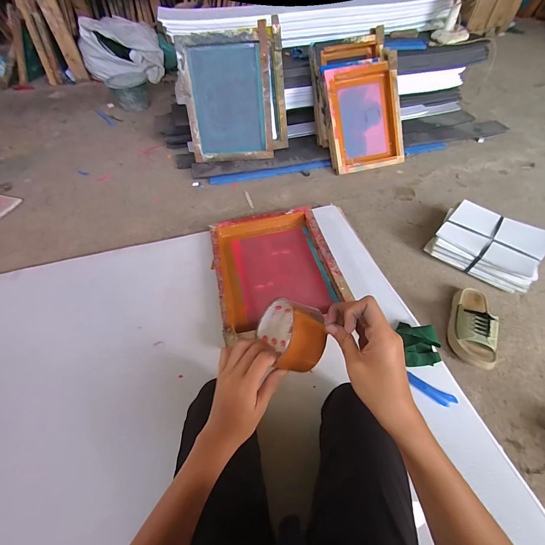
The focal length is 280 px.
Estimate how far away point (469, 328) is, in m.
0.704
